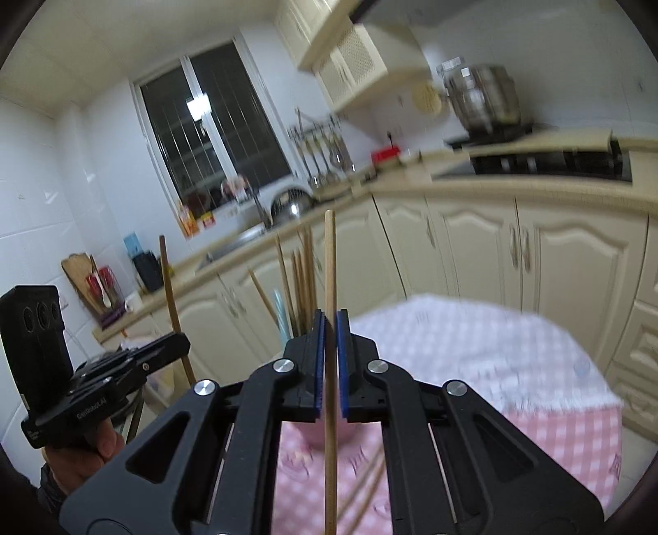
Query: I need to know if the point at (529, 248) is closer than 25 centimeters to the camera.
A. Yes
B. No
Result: B.
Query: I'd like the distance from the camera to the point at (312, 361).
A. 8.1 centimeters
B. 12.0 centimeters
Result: A.
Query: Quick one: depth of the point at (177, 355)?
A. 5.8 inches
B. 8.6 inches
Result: A.
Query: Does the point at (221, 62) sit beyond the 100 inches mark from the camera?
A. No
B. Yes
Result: A.
